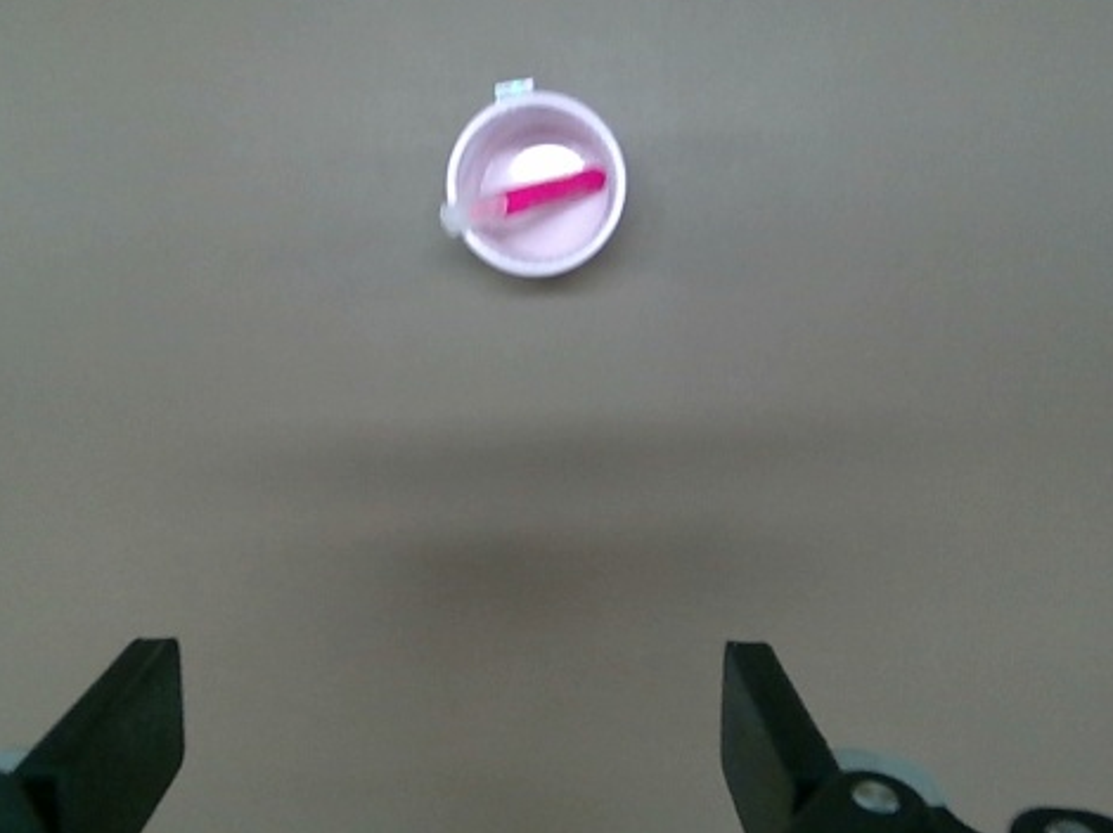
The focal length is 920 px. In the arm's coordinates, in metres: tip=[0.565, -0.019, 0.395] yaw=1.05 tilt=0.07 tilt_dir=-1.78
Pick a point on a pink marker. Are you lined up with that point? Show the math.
Pink marker: pixel (493, 209)
Spot straight below the gripper: (544, 345)
Gap right in the picture ≈ -0.024 m
Gap up in the picture ≈ 0.082 m
Picture right, in the arm's axes = (cos(yaw), sin(yaw)) = (cos(1.05), sin(1.05)) = (0.498, 0.867)
Picture up, in the arm's axes = (-sin(yaw), cos(yaw)) = (-0.867, 0.498)
Move = gap right × picture right + gap up × picture up = -0.024 × (0.498, 0.867) + 0.082 × (-0.867, 0.498) = (-0.083, 0.020) m
New position = tip + move = (0.565, -0.019) + (-0.083, 0.020) = (0.482, 0.001) m
Length of the move = √((-0.083)² + 0.020²) = 0.085 m
Lined up (within 0.02 m)? 0.085 ≥ 0.02, so no
